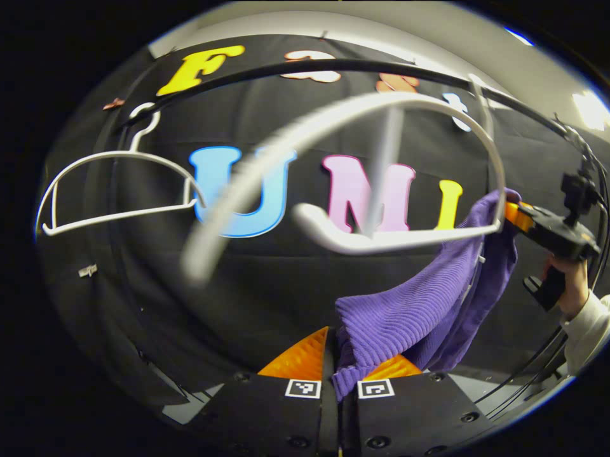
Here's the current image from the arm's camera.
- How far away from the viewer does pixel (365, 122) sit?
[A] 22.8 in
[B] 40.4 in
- A
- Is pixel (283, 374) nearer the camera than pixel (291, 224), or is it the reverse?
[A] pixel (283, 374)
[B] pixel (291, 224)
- A
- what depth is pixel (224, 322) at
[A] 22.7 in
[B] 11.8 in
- A
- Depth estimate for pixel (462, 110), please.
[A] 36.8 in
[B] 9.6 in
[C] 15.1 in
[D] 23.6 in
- D
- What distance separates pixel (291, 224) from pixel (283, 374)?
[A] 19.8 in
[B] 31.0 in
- A
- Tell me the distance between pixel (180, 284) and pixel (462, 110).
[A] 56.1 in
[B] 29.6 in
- A
